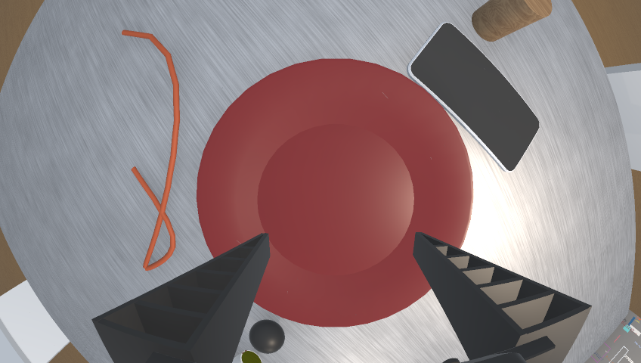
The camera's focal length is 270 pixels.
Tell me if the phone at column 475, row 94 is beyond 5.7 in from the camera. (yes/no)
Yes
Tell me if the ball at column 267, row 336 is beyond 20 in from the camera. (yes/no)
No
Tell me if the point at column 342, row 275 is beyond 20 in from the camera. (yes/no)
No
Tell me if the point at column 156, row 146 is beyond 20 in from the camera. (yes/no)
No
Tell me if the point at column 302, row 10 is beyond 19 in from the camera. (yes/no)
No
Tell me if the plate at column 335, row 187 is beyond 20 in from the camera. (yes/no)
No
